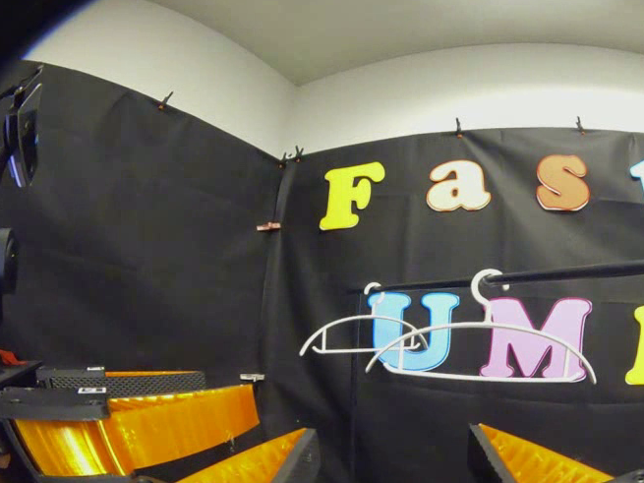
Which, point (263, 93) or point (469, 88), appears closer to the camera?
point (469, 88)

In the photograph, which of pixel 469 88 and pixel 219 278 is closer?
pixel 219 278

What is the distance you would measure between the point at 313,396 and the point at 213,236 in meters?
0.801

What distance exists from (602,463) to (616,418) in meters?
0.198

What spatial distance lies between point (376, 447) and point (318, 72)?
2790mm

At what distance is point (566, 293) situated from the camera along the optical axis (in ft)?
2.407

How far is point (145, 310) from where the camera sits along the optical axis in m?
0.885

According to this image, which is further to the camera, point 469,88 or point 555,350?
point 469,88

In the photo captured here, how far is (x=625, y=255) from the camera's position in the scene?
2.178ft

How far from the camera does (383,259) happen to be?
111.4 cm

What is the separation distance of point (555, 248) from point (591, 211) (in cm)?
22.3

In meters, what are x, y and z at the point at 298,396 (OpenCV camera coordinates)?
(-0.123, 0.698, 1.131)

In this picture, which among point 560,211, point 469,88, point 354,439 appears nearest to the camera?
point 560,211

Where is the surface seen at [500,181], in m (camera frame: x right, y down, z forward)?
(0.625, -0.271, 0.990)

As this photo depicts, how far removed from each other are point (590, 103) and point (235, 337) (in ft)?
7.161

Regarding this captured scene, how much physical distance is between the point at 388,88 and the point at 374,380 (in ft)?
6.426

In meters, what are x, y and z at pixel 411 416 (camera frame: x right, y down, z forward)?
(0.277, 0.660, 0.868)

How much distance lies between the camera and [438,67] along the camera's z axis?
68.41 inches

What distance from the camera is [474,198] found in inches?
40.11

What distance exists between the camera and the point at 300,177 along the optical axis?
145.6 centimetres

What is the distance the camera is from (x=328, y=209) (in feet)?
4.285

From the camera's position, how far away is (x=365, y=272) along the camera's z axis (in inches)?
44.67

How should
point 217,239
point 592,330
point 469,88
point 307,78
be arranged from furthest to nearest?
point 307,78 > point 469,88 > point 217,239 > point 592,330
